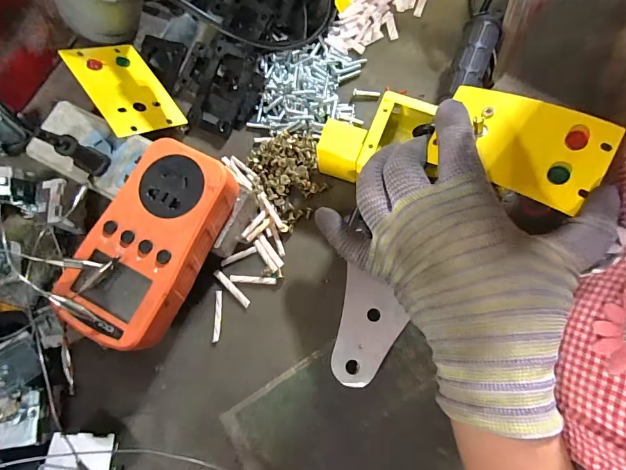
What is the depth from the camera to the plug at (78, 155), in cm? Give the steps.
Edges: (37, 131), (107, 170)
Physical size across the line of sight ≈ 5.6 cm
Size in the image = √((107 − 37)² + (170 − 131)²) = 80 px
Focal length ≈ 370 px
Depth = focal length × physical size ÷ size in the image = 370 × 5.6 ÷ 80 = 25.9 cm
